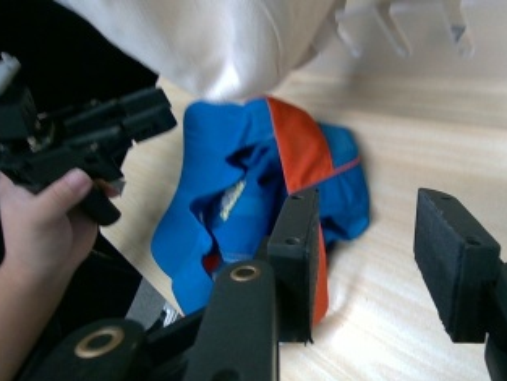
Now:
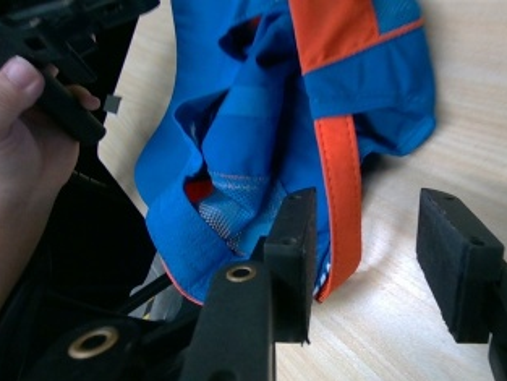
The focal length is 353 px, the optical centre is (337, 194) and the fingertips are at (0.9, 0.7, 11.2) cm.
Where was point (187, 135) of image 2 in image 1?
[198, 221]
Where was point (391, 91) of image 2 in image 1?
[342, 202]
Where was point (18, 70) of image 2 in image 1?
[76, 178]
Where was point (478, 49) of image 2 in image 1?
[391, 175]
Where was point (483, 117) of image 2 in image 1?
[395, 217]
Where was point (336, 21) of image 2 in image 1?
[307, 161]
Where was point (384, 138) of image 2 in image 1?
[339, 227]
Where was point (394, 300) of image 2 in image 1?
[355, 336]
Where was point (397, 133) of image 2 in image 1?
[347, 225]
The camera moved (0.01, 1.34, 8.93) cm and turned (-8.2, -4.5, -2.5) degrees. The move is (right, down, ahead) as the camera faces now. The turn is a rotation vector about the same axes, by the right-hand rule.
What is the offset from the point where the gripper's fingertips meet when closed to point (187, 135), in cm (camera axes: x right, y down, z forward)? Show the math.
Match in image 1: (198, 221)
Lens distortion: small
With the camera's turn undone = (198, 221) rotated by (8.2, 4.5, 2.5) degrees = (229, 165)
Shift in x = 229 - 187 = 42 px
Pixels from centre = 229 - 337 = -108 px
Depth = (focal length · move right - pixels from centre · move ahead) / shift = (353 · 0.01 - (-108) · 8.93) / 42 = (3.53 - (-964.44)) / 42 = 967.97 / 42 = 23.0 cm
Right of the camera = (x - centre x) · depth / focal length = (187 - 337) · 23.0 / 353 = -9.8 cm
Down from the camera = (y - centre y) · depth / focal length = (135 - 194) · 23.0 / 353 = -3.8 cm
From the fingertips = (right, down, depth) - fingertips = (-9.8, -3.8, 23.0) - (0.9, 0.7, 11.2) = (-10.7, -4.5, 11.8) cm
Between the fingers? no
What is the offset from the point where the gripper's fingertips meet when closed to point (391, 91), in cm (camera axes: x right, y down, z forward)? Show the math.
Match in image 1: (342, 202)
Lens distortion: small
With the camera's turn undone = (342, 202) rotated by (8.2, 4.5, 2.5) degrees = (371, 152)
Shift in y = 152 - 91 = 61 px
Pixels from centre = 152 - 194 = -42 px
Depth = (focal length · move down - pixels from centre · move ahead) / shift = (353 · 1.34 - (-42) · 8.93) / 61 = (473.02 - (-375.06)) / 61 = 848.08 / 61 = 13.9 cm
Right of the camera = (x - centre x) · depth / focal length = (391 - 337) · 13.9 / 353 = 2.1 cm
Down from the camera = (y - centre y) · depth / focal length = (91 - 194) · 13.9 / 353 = -4.1 cm
From the fingertips = (right, down, depth) - fingertips = (2.1, -4.1, 13.9) - (0.9, 0.7, 11.2) = (1.2, -4.8, 2.7) cm
Between the fingers? no
